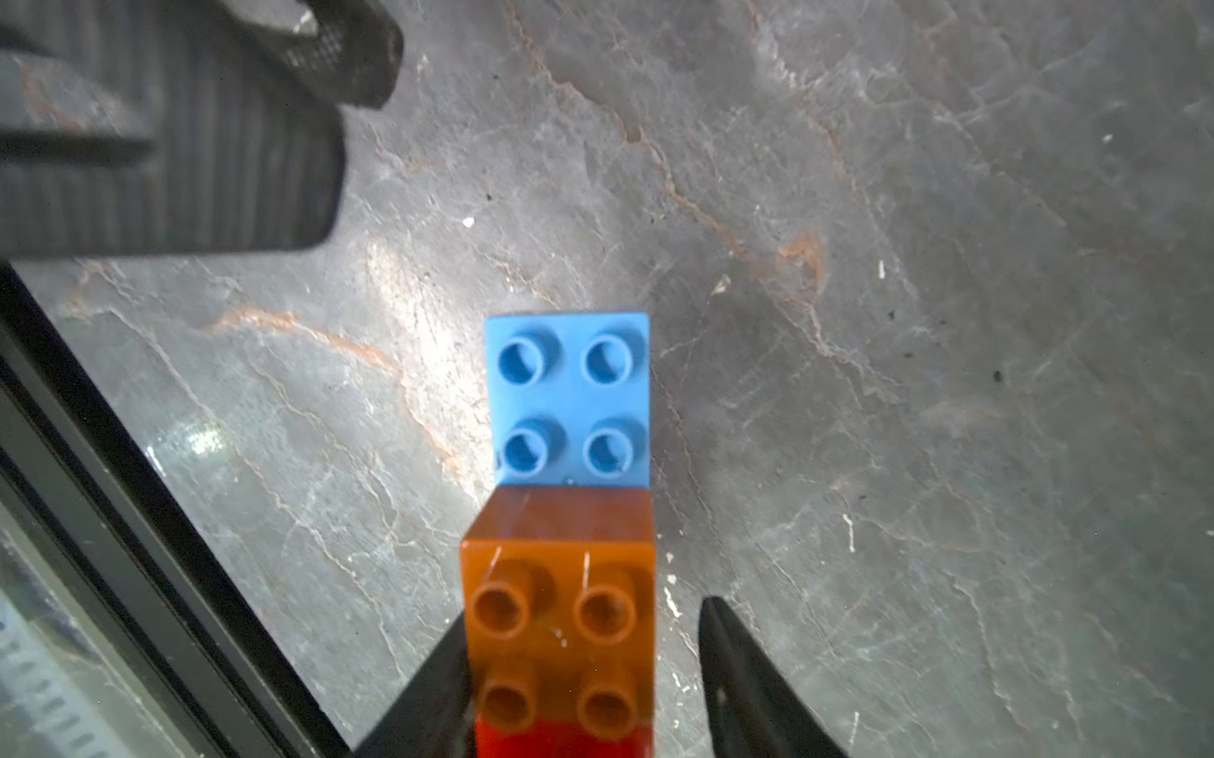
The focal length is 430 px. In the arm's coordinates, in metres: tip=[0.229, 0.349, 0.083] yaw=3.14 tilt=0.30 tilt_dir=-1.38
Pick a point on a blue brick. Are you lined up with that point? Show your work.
Blue brick: at (567, 400)
Spot straight below the gripper: (597, 620)
Offset right in the image ≈ -0.006 m
Offset up in the image ≈ 0.048 m
Image right, in the arm's axes = (cos(yaw), sin(yaw)) = (cos(3.14), sin(3.14)) = (-1.000, 0.002)
Image up, in the arm's axes = (-sin(yaw), cos(yaw)) = (-0.002, -1.000)
Move = offset right × image right + offset up × image up = -0.006 × (-1.000, 0.002) + 0.048 × (-0.002, -1.000) = (0.006, -0.048) m
Target = tip + move = (0.229, 0.349) + (0.006, -0.048) = (0.235, 0.301) m
Distance to move = √(0.006² + (-0.048)²) = 0.048 m
Lined up (within 0.02 m)? 0.048 ≥ 0.02, so no
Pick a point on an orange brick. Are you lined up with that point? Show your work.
Orange brick: at (557, 589)
Spot straight below the gripper: (597, 620)
Offset right in the image ≈ -0.006 m
Offset up in the image ≈ 0.022 m
Image right, in the arm's axes = (cos(yaw), sin(yaw)) = (cos(3.14), sin(3.14)) = (-1.000, 0.002)
Image up, in the arm's axes = (-sin(yaw), cos(yaw)) = (-0.002, -1.000)
Move = offset right × image right + offset up × image up = -0.006 × (-1.000, 0.002) + 0.022 × (-0.002, -1.000) = (0.006, -0.022) m
Target = tip + move = (0.229, 0.349) + (0.006, -0.022) = (0.235, 0.327) m
Distance to move = √(0.006² + (-0.022)²) = 0.023 m
Lined up (within 0.02 m)? 0.023 ≥ 0.02, so no
